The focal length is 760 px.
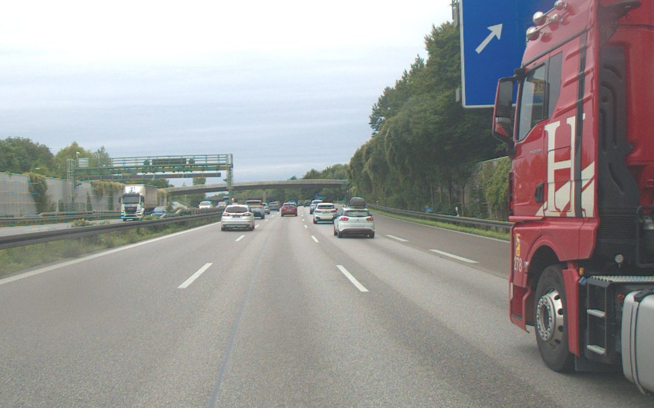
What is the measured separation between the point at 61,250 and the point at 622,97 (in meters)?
17.9

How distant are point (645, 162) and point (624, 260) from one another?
0.76 meters

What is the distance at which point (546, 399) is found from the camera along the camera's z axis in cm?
630

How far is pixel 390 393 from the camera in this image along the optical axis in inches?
249

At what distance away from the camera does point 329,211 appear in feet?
187

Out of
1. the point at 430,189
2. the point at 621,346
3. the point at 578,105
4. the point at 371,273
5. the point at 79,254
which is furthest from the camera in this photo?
the point at 430,189

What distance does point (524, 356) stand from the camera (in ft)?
26.3

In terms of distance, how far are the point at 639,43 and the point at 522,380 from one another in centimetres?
288

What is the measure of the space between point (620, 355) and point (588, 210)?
1.25 m

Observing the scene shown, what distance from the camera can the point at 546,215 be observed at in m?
7.73

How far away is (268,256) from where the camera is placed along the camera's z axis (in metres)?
22.6

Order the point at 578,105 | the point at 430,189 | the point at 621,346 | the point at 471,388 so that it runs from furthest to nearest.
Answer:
1. the point at 430,189
2. the point at 578,105
3. the point at 471,388
4. the point at 621,346

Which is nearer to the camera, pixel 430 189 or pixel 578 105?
pixel 578 105

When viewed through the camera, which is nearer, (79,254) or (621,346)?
(621,346)

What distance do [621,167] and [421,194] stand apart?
66410 millimetres

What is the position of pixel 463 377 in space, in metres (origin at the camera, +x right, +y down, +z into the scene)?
(1.24, 1.50, 6.96)

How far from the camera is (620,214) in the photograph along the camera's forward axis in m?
6.13

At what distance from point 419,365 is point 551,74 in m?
2.95

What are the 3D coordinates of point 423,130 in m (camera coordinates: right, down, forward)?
(7.15, -5.21, 56.69)

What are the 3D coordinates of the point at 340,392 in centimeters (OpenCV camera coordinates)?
(11, 149, 631)

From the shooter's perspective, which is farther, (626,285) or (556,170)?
(556,170)

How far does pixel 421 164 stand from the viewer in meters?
72.1

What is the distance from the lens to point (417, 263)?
20.4 m
